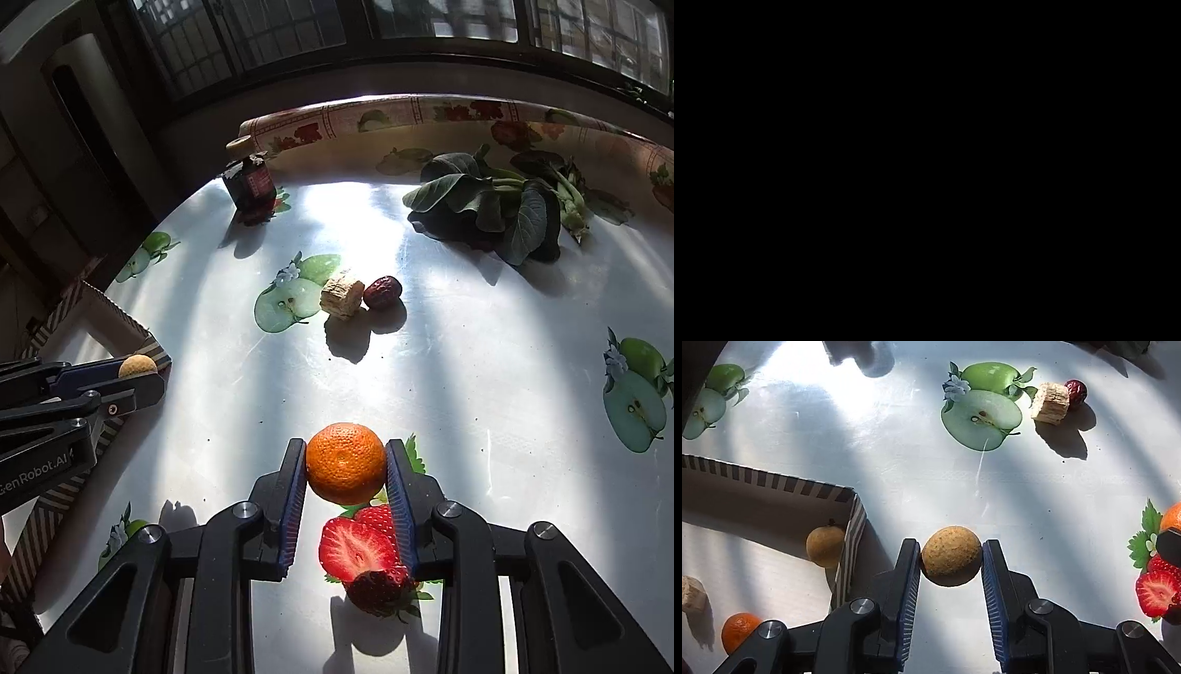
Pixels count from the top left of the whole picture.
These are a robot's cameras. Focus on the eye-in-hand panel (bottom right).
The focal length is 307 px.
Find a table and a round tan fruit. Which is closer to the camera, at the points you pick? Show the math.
Table: pixel (863, 429), depth ≈ 22.4 cm
Round tan fruit: pixel (951, 556), depth ≈ 11.1 cm
Compare the depths: 11.1 < 22.4
Answer: round tan fruit
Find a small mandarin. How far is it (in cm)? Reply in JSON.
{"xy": [738, 630], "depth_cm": 12.7}
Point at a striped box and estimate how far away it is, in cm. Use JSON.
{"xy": [743, 477], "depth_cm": 16.7}
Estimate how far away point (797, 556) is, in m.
0.18
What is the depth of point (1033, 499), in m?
0.20
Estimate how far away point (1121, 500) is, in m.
0.20
